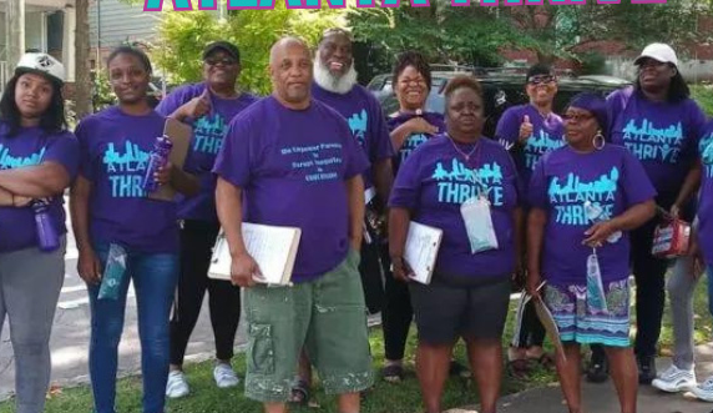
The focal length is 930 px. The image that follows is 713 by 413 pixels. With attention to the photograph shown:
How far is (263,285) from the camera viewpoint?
372 cm

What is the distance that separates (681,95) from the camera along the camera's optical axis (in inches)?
186

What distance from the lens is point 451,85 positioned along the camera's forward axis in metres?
4.25

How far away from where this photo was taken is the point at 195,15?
46.9 ft

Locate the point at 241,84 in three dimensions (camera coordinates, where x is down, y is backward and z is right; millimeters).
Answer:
(-1801, -13874, -1696)

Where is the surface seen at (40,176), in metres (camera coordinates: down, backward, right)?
(-0.12, -3.74, -1.24)

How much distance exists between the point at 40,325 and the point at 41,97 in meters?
0.93

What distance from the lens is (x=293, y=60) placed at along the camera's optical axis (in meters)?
3.71

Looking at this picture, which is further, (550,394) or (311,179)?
(550,394)

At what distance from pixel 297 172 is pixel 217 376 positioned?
1756 millimetres

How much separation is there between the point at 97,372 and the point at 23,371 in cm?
31

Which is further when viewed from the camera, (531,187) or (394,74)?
(394,74)

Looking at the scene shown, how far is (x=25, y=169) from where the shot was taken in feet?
12.3

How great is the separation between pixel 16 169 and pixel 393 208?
5.14 feet

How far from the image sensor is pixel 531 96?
5.14m

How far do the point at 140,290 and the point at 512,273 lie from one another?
167 cm

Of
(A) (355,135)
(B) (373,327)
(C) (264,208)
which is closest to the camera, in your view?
(C) (264,208)

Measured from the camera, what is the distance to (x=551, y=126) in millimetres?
5037

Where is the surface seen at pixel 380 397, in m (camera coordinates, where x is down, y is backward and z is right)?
(0.98, -4.78, 0.13)

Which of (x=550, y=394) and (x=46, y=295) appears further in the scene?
(x=550, y=394)

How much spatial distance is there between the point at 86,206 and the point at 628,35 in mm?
16042

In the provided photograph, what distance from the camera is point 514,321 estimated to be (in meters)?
6.23

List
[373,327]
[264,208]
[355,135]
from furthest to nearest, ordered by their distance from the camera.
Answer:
1. [373,327]
2. [355,135]
3. [264,208]
